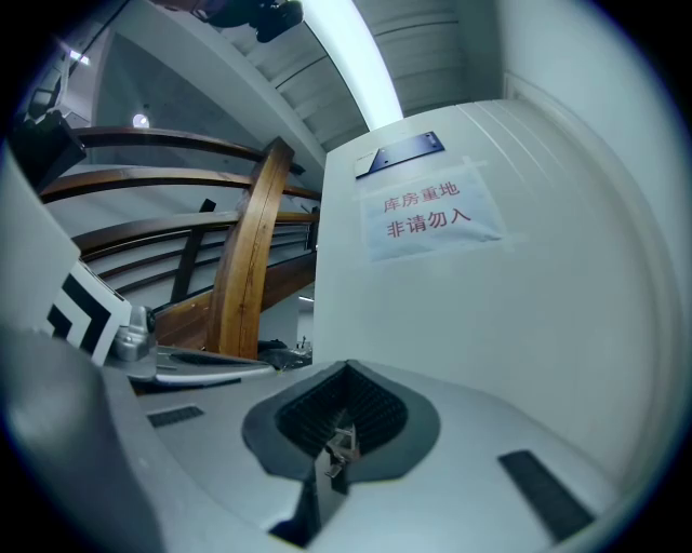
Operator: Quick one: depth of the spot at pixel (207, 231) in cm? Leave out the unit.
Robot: 148.0
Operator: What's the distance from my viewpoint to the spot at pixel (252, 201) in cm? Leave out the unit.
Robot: 59.5
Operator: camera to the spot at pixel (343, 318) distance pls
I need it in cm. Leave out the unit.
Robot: 36.8
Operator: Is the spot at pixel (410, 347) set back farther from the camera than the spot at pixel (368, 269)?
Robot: No.
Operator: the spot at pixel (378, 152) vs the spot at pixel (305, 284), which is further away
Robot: spot at pixel (305, 284)
